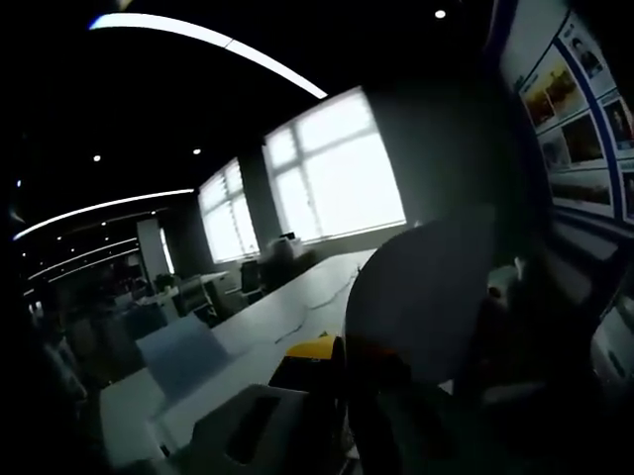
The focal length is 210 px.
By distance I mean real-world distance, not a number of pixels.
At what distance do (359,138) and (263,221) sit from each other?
77.60 inches

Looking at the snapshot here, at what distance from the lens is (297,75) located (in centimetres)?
155.5

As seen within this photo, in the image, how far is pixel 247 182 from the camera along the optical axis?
10.671ft

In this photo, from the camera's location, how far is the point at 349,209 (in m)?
2.577

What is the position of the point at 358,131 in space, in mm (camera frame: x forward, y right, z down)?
(2264, 296, -1295)

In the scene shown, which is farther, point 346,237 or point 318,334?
point 346,237

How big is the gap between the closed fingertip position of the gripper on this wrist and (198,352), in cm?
48.5

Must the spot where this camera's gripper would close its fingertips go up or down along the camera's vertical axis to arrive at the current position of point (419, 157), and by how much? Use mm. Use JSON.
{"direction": "up", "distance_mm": 918}

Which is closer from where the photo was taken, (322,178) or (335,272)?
(335,272)

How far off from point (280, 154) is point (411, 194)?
1942 millimetres

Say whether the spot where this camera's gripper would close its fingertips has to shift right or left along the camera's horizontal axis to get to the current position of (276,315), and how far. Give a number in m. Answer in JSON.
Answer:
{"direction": "left", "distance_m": 0.296}

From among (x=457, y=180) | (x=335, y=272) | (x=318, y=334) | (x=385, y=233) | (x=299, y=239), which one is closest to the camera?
(x=318, y=334)

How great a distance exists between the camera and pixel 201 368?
1.189 feet

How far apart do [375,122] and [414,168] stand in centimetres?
70.1

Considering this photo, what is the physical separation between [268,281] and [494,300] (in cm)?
280.9

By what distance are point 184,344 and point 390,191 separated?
229.5cm

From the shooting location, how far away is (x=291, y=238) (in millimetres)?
2671

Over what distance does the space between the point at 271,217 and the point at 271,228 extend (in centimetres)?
17.5

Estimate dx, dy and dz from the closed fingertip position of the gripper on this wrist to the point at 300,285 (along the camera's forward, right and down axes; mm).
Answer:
(1366, -234, 282)

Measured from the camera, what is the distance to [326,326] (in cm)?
80.1

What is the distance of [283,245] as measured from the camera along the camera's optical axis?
8.522ft

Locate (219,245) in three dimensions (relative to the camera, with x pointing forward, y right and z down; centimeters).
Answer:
(423.5, -255.8, 14.1)

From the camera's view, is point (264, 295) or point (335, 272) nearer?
point (335, 272)

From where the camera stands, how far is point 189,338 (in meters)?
0.398

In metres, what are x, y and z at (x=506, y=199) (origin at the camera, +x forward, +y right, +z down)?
(1.620, 1.820, -0.422)

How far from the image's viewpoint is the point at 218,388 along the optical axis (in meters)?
0.303

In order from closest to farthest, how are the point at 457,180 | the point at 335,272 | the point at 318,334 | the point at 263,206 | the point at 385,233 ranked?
1. the point at 318,334
2. the point at 335,272
3. the point at 457,180
4. the point at 385,233
5. the point at 263,206
